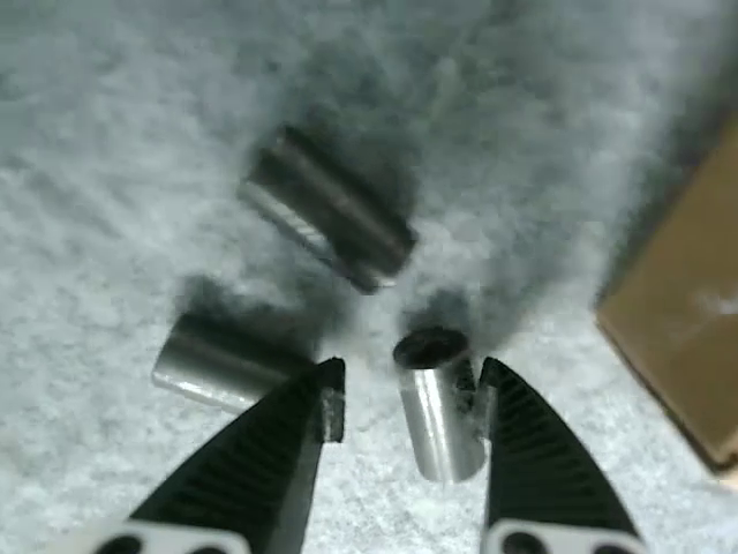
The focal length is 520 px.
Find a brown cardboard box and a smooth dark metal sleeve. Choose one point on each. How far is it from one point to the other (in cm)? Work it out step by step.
Brown cardboard box: at (670, 316), depth: about 10.1 cm
Smooth dark metal sleeve: at (219, 366), depth: about 11.9 cm
Gap across the image: about 9.4 cm
Depth gap = 11.9 - 10.1 = 1.8 cm
Distance = sqrt(gap across the image^2 + depth gap^2) = sqrt(9.4^2 + 1.8^2) = 9.6 cm
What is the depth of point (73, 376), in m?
0.13
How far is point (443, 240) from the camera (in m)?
0.12
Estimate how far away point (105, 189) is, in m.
0.11
